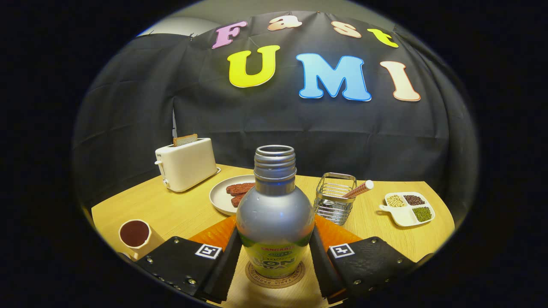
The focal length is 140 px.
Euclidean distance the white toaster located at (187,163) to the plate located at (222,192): 169 millimeters
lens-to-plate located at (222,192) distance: 378 millimeters
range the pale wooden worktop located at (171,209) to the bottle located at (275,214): 363 millimeters
